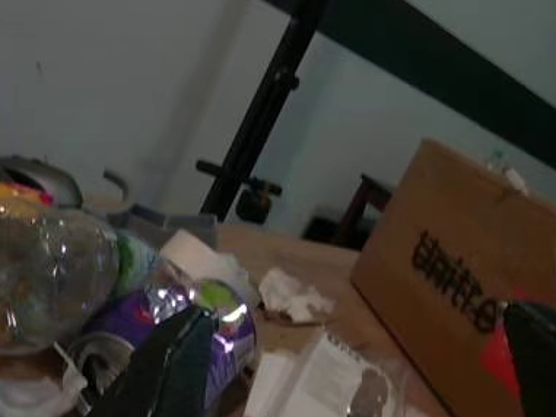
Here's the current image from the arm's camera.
nearest pick (the spot at (x=301, y=16), the spot at (x=456, y=231)) = the spot at (x=456, y=231)
the spot at (x=203, y=330) depth value = 101 mm
camera range to the spot at (x=121, y=337) = 268 mm
the spot at (x=364, y=306) camera depth = 576 mm
the spot at (x=203, y=217) depth from viewpoint = 500 mm
the spot at (x=372, y=331) z-depth = 531 mm
